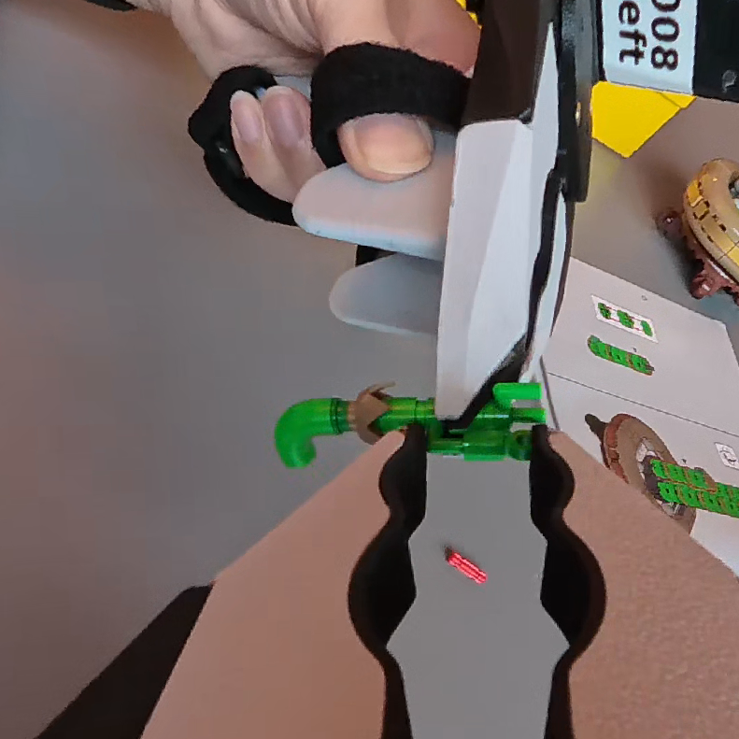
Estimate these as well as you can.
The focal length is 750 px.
Taking depth into account, what's the distance between point (x=387, y=101) and point (x=640, y=470)?
~224 millimetres

What's the camera's distance to point (x=252, y=366)?
~277 millimetres

Order point (x=221, y=706) and point (x=640, y=470) by distance to the camera: which is closest?
point (x=221, y=706)

the depth at point (x=387, y=101)?
~186 millimetres

how far point (x=252, y=366) from point (x=295, y=117)
~85 millimetres

Who's closer to the camera, point (x=199, y=617) or point (x=295, y=117)?
point (x=199, y=617)

